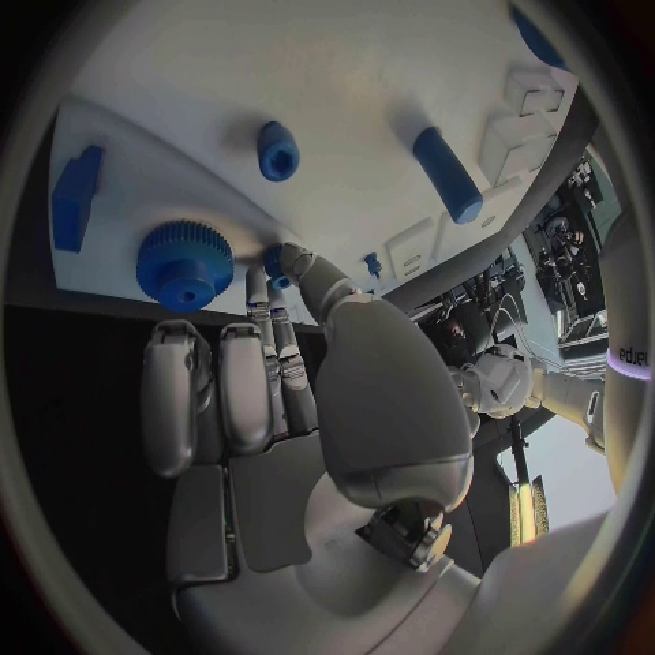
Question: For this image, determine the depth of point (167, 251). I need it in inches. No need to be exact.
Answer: 3 inches

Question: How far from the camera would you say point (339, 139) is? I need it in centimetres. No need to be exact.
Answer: 6 centimetres

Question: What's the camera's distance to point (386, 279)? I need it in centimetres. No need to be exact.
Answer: 26 centimetres

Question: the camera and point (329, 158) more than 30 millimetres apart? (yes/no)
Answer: yes

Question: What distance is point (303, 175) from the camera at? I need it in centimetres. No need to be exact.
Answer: 8 centimetres

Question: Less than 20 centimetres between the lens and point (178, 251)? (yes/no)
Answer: yes

